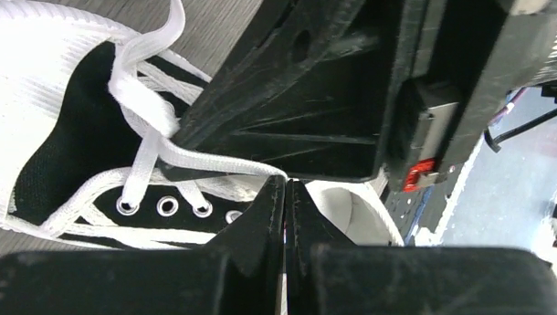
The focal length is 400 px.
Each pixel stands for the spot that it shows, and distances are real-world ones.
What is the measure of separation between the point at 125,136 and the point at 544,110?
2.141 feet

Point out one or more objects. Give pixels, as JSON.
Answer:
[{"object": "lace", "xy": [221, 162]}]

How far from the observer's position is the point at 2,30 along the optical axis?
0.133 meters

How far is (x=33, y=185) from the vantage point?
0.146m

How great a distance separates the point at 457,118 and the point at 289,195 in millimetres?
53

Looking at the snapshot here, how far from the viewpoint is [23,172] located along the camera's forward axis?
0.143 m

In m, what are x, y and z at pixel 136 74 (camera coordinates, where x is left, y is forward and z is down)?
(0.057, 0.159, -0.034)

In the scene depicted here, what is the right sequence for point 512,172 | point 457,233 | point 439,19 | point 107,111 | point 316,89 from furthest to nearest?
point 512,172 > point 457,233 > point 107,111 > point 316,89 > point 439,19

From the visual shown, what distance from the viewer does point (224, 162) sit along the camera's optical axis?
0.474 feet

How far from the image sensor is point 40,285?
0.110ft

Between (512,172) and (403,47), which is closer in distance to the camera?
(403,47)

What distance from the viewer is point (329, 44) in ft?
0.300

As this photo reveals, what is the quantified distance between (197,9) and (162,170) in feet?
0.352

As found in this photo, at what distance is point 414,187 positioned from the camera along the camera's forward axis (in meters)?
0.138

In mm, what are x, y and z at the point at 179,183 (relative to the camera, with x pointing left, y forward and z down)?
(41, 165, 10)

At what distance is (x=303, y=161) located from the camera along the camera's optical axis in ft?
0.487

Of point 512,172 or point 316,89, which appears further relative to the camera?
point 512,172

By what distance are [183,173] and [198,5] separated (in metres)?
0.111
